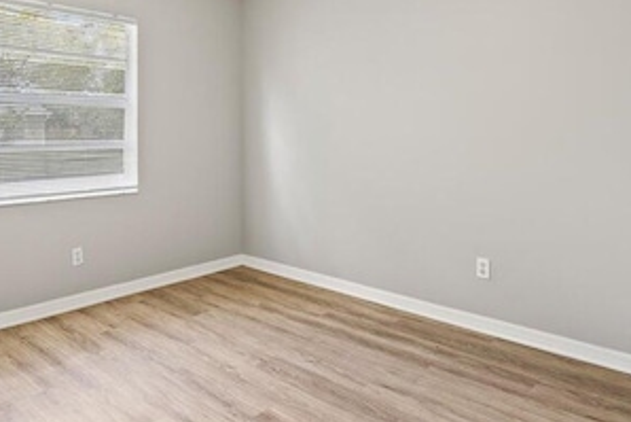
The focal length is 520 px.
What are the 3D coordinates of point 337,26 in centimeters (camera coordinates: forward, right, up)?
(381, 14, 140)

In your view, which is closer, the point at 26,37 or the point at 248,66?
the point at 26,37

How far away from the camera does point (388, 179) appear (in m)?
3.71

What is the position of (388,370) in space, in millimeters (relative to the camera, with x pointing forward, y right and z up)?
(2837, 333, -773)

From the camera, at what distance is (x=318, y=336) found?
10.6ft

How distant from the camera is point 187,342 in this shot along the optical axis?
303 centimetres

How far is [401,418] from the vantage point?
7.84 feet

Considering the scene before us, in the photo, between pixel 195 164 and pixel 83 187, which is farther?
pixel 195 164

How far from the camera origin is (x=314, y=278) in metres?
4.22

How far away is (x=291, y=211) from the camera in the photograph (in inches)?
169

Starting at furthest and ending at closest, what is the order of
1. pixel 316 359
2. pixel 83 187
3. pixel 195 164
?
pixel 195 164
pixel 83 187
pixel 316 359

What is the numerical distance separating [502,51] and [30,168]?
9.93 ft

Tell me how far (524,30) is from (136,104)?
2617 millimetres

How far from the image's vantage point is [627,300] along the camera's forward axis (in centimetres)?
292

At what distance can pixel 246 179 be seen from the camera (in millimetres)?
4602

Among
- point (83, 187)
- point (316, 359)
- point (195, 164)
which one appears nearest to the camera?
point (316, 359)

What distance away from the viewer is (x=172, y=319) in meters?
3.37

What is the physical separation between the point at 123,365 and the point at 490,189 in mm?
2299

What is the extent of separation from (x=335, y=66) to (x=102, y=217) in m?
2.03

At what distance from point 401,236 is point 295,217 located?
0.95 metres

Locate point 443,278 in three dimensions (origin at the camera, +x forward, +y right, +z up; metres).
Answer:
(3.53, 0.77, -0.39)

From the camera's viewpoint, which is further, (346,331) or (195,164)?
(195,164)

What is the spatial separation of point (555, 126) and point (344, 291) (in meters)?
1.85
